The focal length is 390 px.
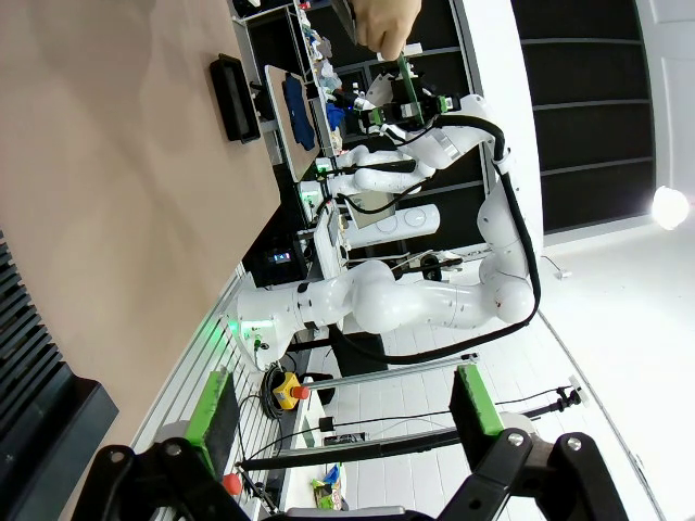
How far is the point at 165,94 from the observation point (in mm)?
481

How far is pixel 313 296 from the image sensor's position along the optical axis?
0.916 m

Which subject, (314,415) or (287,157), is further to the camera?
(287,157)

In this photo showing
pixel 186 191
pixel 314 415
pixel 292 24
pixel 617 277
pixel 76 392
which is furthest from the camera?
pixel 617 277

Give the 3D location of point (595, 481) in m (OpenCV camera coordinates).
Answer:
(0.066, 0.057, 0.078)

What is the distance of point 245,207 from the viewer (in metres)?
0.754

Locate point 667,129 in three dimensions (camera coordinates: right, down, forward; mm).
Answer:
(4560, -1946, 3997)

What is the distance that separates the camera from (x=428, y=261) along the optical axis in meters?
2.015

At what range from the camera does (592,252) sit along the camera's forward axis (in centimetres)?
447.0

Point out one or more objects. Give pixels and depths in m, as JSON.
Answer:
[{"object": "PCB", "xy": [409, 87], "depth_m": 0.567}]

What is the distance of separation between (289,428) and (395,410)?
2332mm

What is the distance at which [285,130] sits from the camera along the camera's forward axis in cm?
184.6

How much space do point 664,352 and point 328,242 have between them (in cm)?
303.8

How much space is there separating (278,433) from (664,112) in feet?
20.135

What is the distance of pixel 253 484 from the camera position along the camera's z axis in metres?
0.719

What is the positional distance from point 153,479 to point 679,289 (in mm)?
4862

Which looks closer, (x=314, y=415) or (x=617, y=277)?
(x=314, y=415)

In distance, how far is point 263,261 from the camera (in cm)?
268.9
